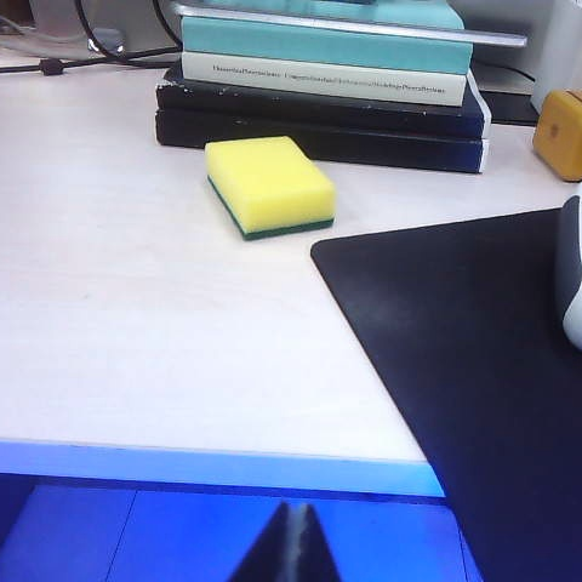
**Sideways move to line up with the sponge, please. (Unit: centimetres) Tell me briefly.**
Should be 4.7cm left.

**In gripper-forward terms, how far away is the sponge from the tips? (Unit: centimetres) Tell me briefly.**
Around 30.3cm to go.

